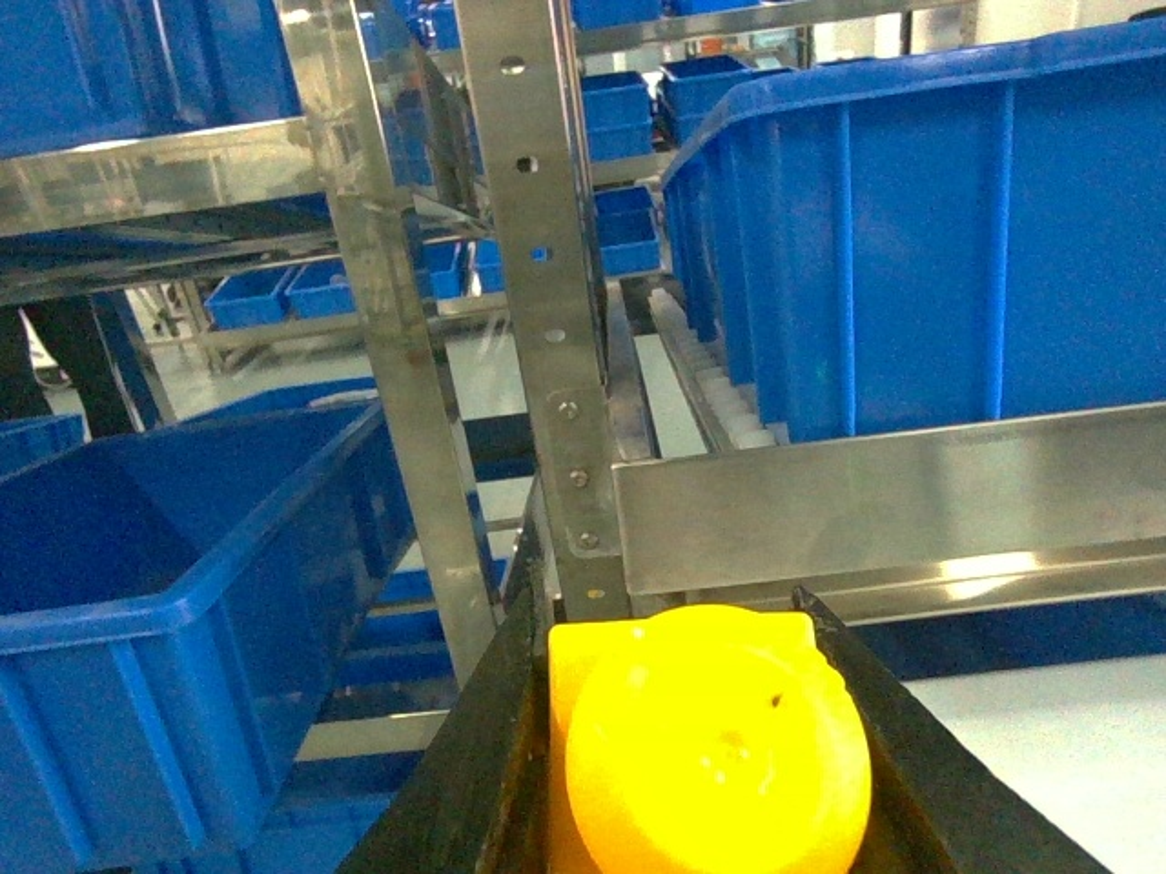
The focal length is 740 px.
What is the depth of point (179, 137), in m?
0.388
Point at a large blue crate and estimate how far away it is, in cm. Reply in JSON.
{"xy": [920, 237], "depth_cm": 32.2}
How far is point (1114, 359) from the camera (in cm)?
33.8
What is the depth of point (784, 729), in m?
0.064
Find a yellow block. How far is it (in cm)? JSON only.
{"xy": [711, 754], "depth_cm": 6.5}
